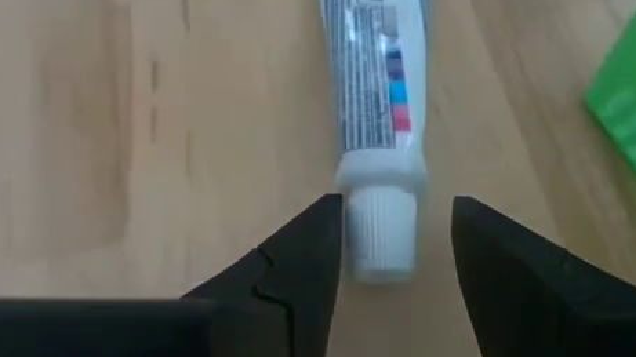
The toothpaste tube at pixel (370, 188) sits 13 mm from the gripper's fingertips.
